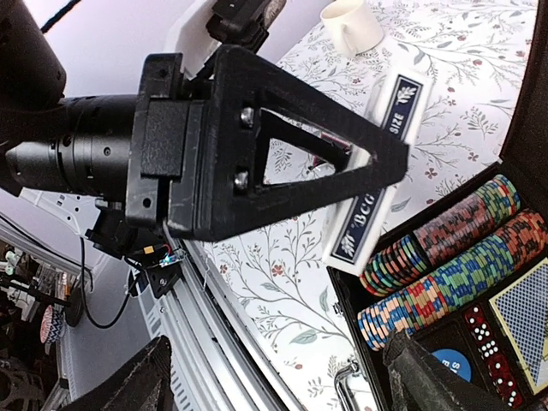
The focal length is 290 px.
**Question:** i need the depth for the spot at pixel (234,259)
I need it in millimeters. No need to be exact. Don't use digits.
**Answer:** four hundred two millimetres

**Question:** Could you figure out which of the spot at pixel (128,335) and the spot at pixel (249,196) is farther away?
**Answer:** the spot at pixel (128,335)

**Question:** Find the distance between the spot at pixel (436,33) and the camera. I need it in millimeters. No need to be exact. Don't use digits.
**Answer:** three hundred ninety-three millimetres

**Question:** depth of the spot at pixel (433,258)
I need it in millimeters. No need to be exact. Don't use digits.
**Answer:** two hundred twenty millimetres

